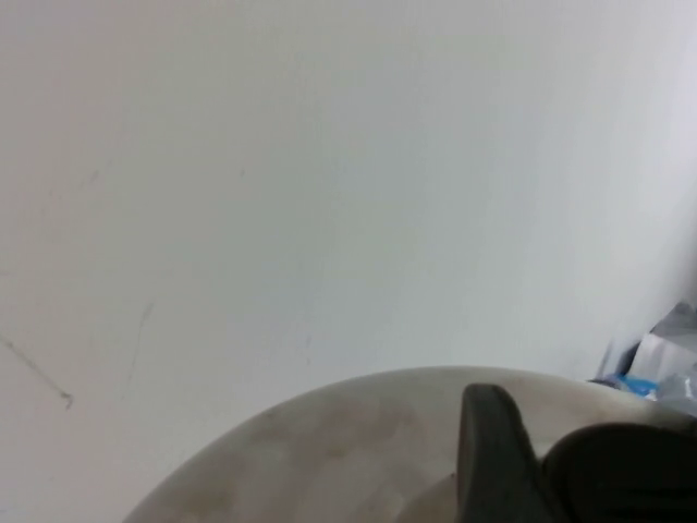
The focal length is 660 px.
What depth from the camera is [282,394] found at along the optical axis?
1.719 feet

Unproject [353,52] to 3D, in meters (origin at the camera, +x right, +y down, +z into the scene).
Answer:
(0.006, -0.141, 0.428)

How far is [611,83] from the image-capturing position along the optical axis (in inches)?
25.89

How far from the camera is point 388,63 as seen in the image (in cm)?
45.2

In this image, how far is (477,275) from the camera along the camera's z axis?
2.110ft

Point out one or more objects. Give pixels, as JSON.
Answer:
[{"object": "knob", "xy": [626, 467]}]

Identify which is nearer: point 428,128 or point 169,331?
point 169,331

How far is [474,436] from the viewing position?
9.2 cm

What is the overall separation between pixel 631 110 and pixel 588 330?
323 millimetres

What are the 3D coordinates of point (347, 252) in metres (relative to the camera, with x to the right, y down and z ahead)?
(0.003, -0.014, 0.506)

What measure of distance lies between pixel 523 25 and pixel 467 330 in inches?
11.75

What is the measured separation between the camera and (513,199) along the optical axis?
0.63 metres

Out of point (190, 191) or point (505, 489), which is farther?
point (190, 191)

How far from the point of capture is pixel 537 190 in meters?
0.65

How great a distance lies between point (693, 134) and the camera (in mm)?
866

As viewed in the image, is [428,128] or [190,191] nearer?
[190,191]

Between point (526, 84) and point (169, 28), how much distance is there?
13.21 inches

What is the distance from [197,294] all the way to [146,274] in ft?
0.14
